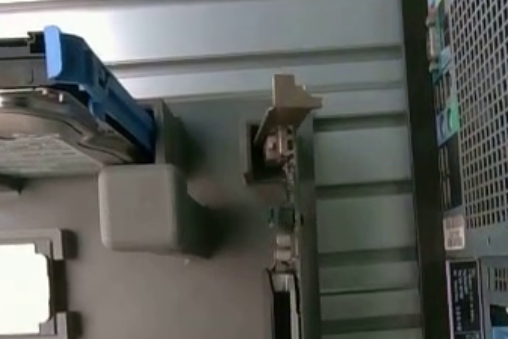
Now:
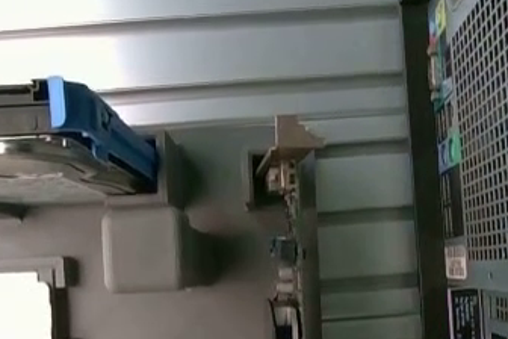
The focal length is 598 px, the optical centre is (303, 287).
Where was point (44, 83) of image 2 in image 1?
[40, 35]
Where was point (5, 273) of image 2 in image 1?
[3, 245]
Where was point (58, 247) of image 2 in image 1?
[55, 219]
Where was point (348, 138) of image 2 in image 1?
[346, 111]
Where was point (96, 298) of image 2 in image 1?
[93, 272]
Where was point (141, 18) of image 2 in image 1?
out of view
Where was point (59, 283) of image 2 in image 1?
[57, 256]
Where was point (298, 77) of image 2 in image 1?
[296, 50]
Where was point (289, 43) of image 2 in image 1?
[287, 16]
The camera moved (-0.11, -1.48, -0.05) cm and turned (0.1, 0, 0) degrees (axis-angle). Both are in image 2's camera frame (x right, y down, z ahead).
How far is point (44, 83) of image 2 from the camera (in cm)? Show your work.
Same point in image 1: (40, 35)
Lens distortion: small
Without the rotation = (40, 35) rotated by (-0.1, 0, 0) degrees = (40, 36)
Parallax in y = 36 - 83 = -47 px
Pixels from centre = 36 - 287 = -251 px
Depth = (focal length * move down - pixels from centre * move ahead) / parallax = (598 * (-1.48) - (-251) * (-0.05)) / (-47) = (-885.04 - 12.55) / (-47) = -897.59 / (-47) = 19.1 cm
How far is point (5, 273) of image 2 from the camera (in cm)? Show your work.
Same point in image 1: (3, 245)
Lens distortion: small
Without the rotation = (3, 245) rotated by (-0.1, 0, 0) degrees = (3, 246)
Parallax in y = 246 - 273 = -27 px
Pixels from centre = 246 - 287 = -41 px
Depth = (focal length * move down - pixels from centre * move ahead) / parallax = (598 * (-1.48) - (-41) * (-0.05)) / (-27) = (-885.04 - 2.05) / (-27) = -887.09 / (-27) = 32.9 cm
